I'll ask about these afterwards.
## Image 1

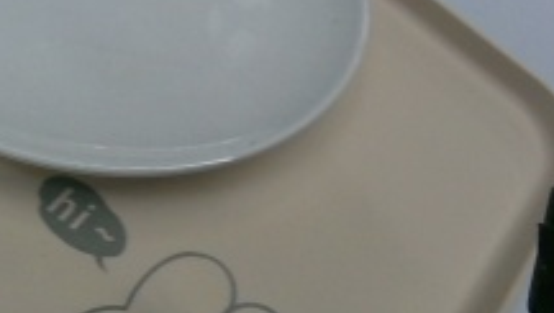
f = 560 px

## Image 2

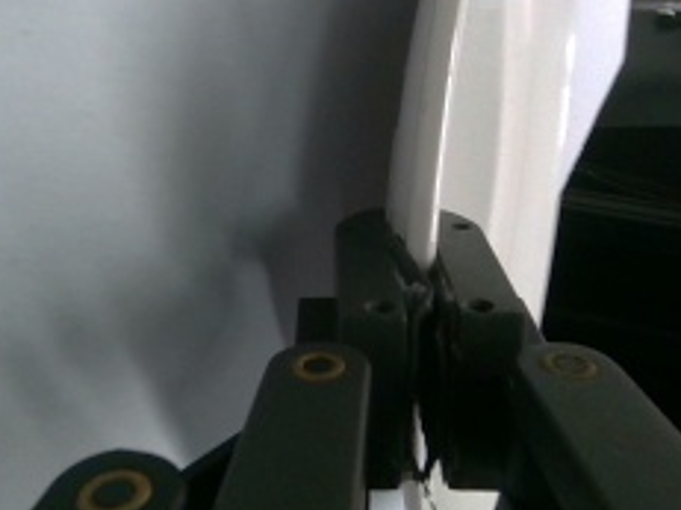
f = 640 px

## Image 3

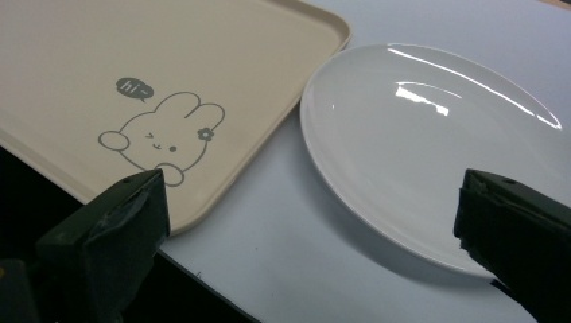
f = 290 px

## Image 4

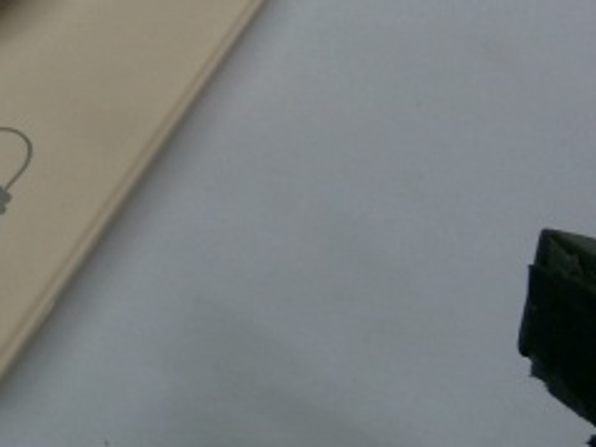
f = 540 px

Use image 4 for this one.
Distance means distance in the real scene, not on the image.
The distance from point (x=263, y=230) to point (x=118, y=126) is 6.7 cm.
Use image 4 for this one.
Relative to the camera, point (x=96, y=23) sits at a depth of 21.7 cm.
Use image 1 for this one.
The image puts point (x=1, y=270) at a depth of 14.7 cm.
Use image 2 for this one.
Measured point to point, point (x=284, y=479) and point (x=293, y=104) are 7.7 cm apart.
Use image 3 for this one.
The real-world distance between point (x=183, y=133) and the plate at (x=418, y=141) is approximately 17.1 cm.
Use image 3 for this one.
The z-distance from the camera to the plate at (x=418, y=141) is 22.0 cm.
